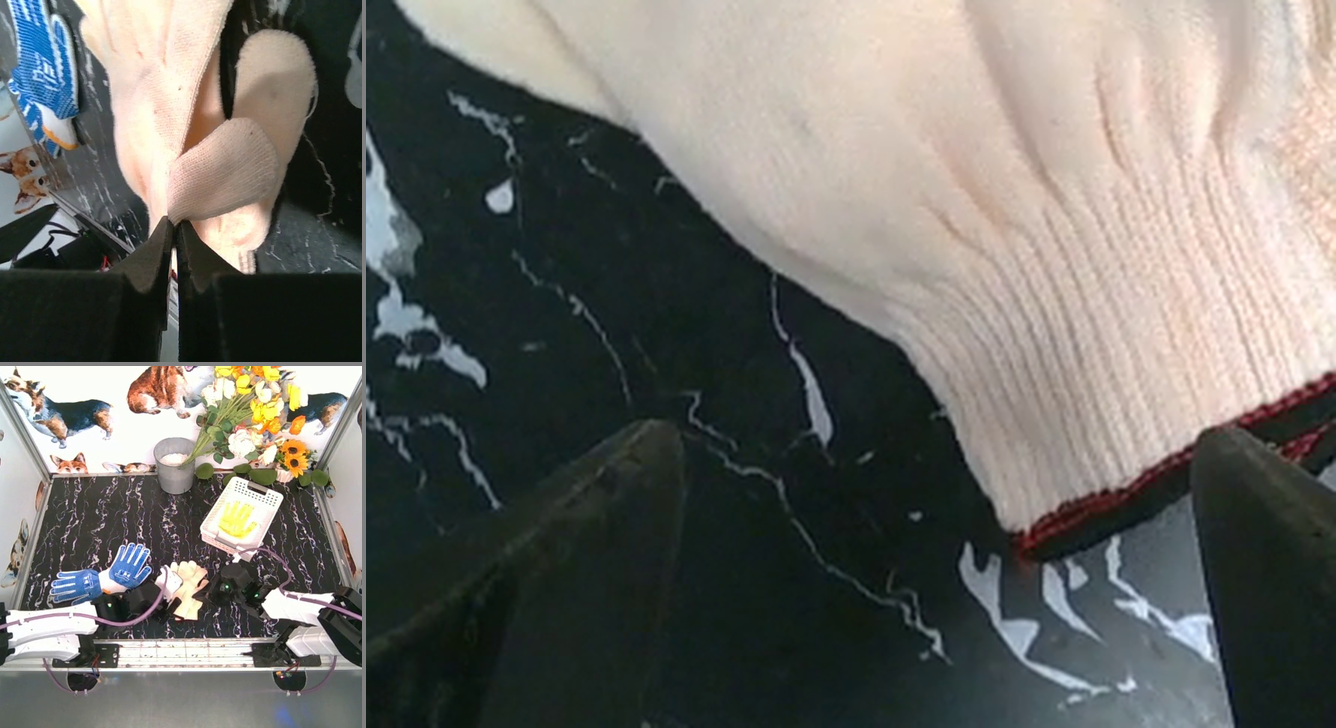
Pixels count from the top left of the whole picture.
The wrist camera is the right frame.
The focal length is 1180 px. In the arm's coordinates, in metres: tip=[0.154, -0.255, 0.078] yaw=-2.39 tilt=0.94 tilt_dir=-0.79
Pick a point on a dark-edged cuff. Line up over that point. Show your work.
Dark-edged cuff: pixel (1161, 342)
Where the gripper would land: (954, 435)
Offset right in the image ≈ 0.035 m
Offset up in the image ≈ 0.015 m
Image right, in the arm's axes = (cos(yaw), sin(yaw)) = (cos(-2.39), sin(-2.39)) = (-0.731, -0.683)
Image up, in the arm's axes = (-sin(yaw), cos(yaw)) = (0.683, -0.731)
Move = offset right · image right + offset up · image up = 0.035 · (-0.731, -0.683) + 0.015 · (0.683, -0.731) = (-0.015, -0.035) m
Goal = tip + move = (0.154, -0.255) + (-0.015, -0.035) = (0.139, -0.290) m
Distance to move = √((-0.015)² + (-0.035)²) = 0.038 m
Lined up before moving (within 0.02 m)? 0.038 ≥ 0.02, so no
